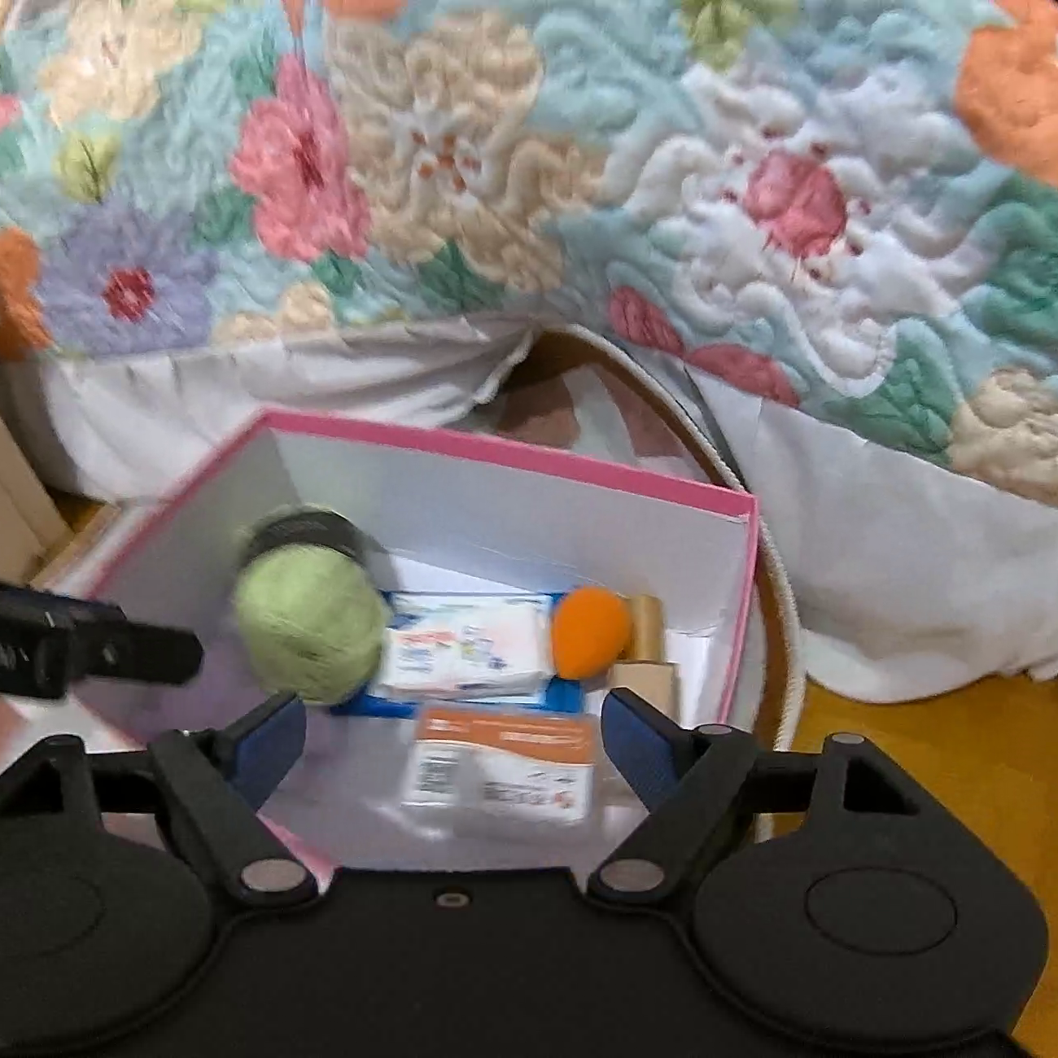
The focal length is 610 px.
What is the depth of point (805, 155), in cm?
14.6
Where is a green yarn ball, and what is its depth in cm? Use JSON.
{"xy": [308, 611], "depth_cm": 28.2}
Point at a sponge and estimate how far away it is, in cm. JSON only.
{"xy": [592, 618], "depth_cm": 28.0}
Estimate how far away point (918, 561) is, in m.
0.207
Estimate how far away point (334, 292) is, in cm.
37.9
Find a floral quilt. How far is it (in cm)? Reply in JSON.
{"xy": [855, 211], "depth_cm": 14.6}
